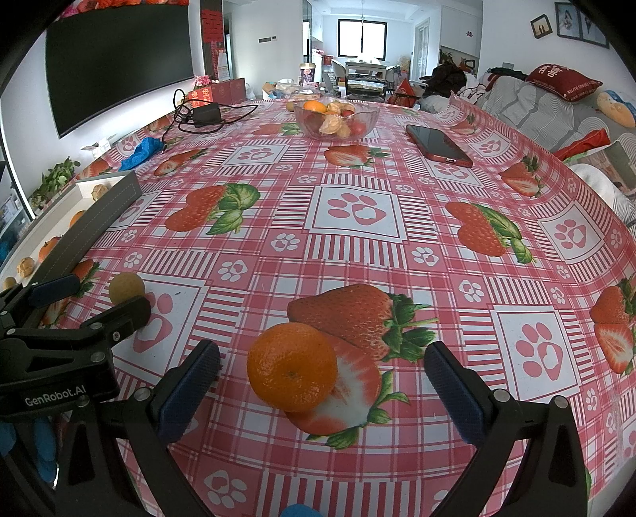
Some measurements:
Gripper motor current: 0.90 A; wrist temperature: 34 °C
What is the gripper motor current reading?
0.90 A
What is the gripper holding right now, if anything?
Nothing, it's open and empty.
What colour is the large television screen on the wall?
The television screen is black.
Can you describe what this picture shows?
A robot gripper is open over a table with a strawberry-print cover, with fruit, a bowl, a phone and a tray on it, in a living room with a television and a sofa.
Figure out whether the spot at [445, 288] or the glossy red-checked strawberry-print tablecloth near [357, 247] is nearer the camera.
The spot at [445, 288].
